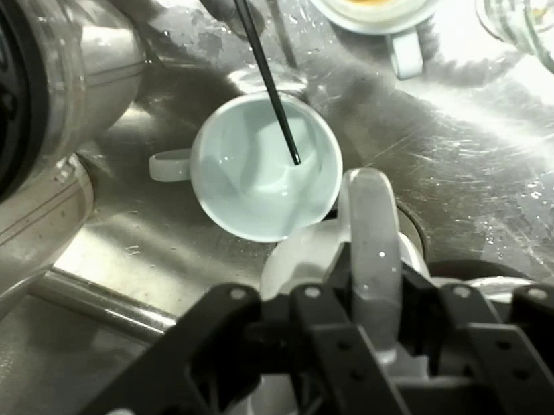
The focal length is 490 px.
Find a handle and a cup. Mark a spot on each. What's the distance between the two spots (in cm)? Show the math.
Handle: at (167, 162), depth ≈ 29.4 cm
Cup: at (264, 196), depth ≈ 33.5 cm
Gap in the image plane ≈ 6.0 cm
Depth gap = 33.5 − 29.4 = 4.1 cm
Distance = √(gap in the image plane² + depth gap²) = √(6.0² + 4.1²) = 7.3 cm
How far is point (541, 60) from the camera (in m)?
0.205
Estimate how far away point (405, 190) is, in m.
0.354
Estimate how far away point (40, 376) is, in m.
0.324
